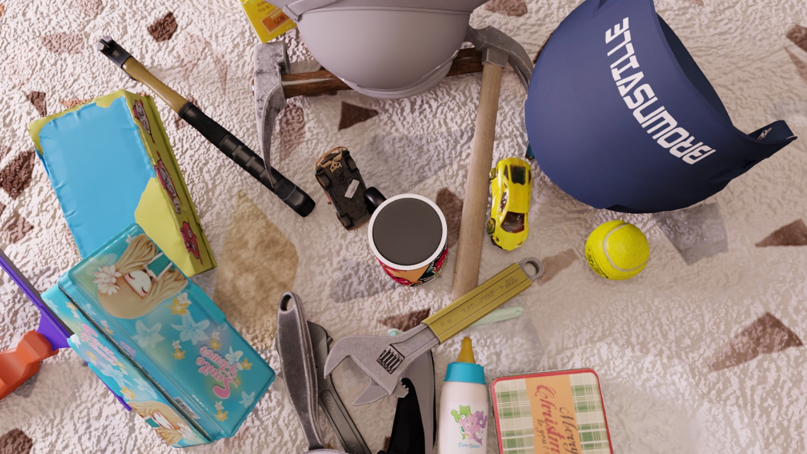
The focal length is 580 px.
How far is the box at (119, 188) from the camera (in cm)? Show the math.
Edge pixels: (119, 90), (190, 276)
True span ≈ 22.7 cm
Span in the image = √((190 − 119)² + (276 − 90)²) = 199 px
Depth = focal length × true span / span in the image = 580 × 22.7 / 199 = 66.2 cm
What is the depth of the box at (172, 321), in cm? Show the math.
Edge pixels: (79, 262), (240, 425)
True span ≈ 24.4 cm
Span in the image = √((240 − 79)² + (425 − 262)²) = 229 px
Depth = focal length × true span / span in the image = 580 × 24.4 / 229 = 61.8 cm
